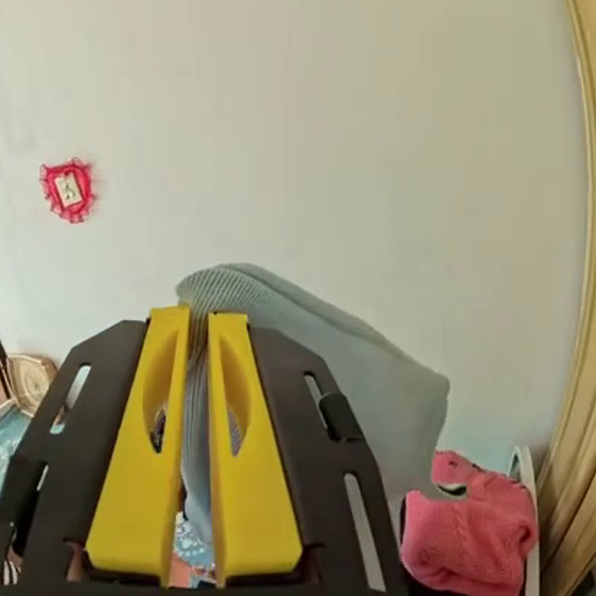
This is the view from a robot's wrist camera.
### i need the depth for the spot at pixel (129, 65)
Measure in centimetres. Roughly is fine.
92

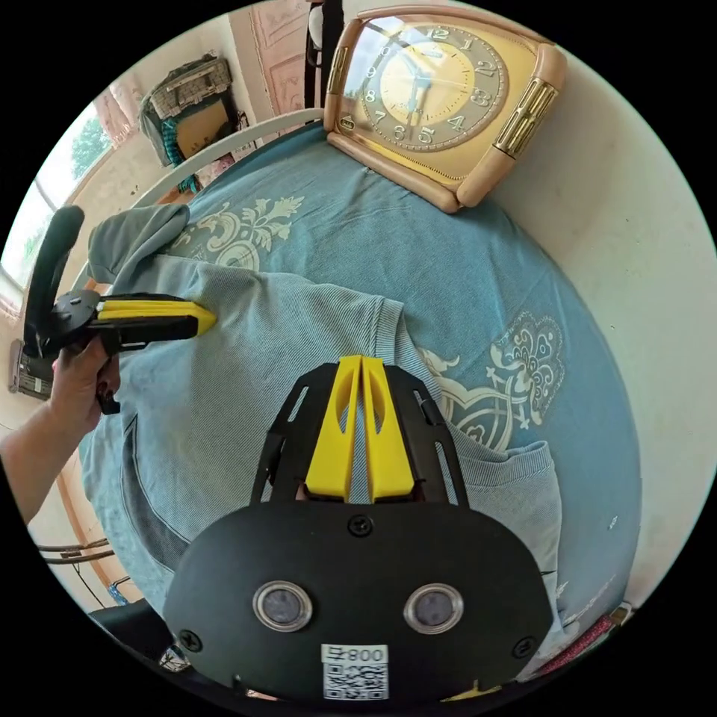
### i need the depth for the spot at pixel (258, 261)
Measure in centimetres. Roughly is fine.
20

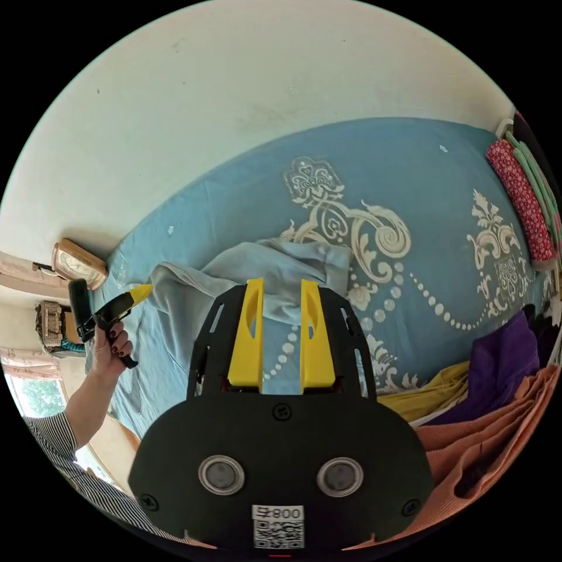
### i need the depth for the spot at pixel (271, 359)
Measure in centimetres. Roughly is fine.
26

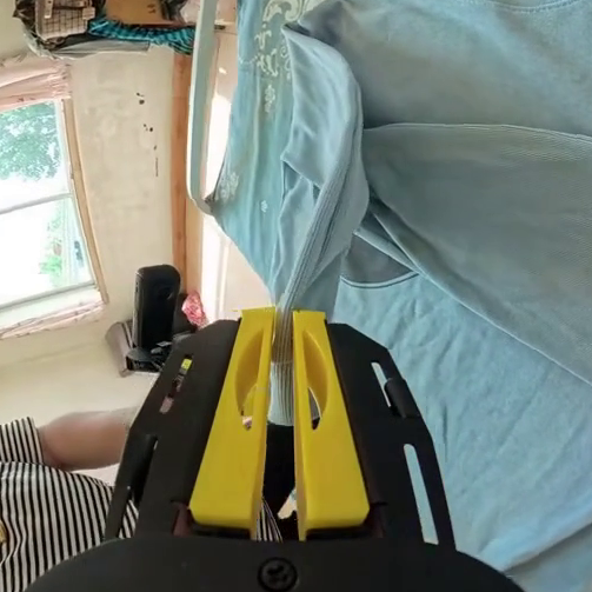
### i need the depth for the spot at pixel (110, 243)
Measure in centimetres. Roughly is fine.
299

